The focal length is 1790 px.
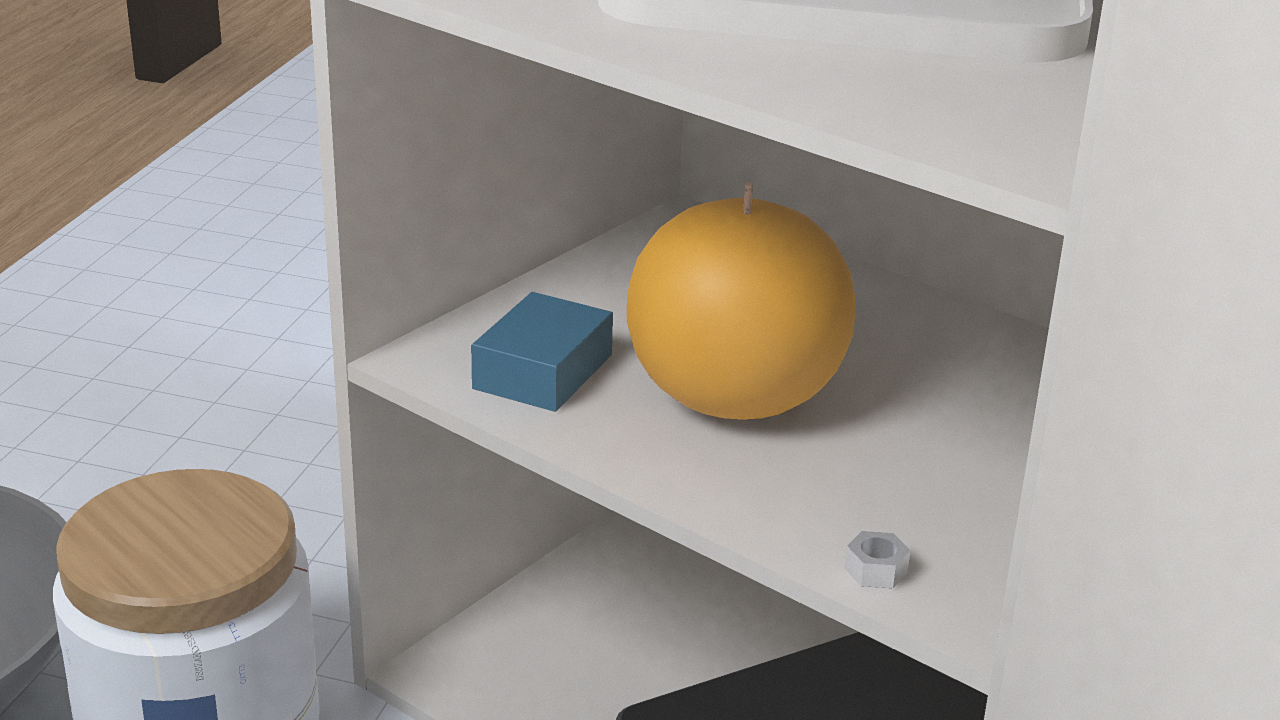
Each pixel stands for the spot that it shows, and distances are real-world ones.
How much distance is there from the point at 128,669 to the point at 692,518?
20.2 centimetres

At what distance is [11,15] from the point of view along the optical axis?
363.3 centimetres

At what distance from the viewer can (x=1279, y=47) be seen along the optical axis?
0.295 metres

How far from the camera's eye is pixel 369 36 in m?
0.576

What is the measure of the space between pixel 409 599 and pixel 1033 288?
0.266 m

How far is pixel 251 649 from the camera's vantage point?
60.8 centimetres

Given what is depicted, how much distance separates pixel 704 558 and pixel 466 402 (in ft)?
0.646

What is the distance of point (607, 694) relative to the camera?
687mm

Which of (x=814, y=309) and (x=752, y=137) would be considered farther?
(x=752, y=137)

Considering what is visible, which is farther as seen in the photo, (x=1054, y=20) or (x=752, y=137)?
(x=752, y=137)

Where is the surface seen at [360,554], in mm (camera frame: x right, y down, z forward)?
(-104, 72, 663)

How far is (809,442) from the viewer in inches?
23.09

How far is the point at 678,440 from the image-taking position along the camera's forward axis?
1.919ft

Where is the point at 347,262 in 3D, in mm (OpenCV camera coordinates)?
(-99, -33, 604)

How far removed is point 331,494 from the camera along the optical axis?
0.808 meters

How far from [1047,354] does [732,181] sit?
0.309 metres

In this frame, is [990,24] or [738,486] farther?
[738,486]
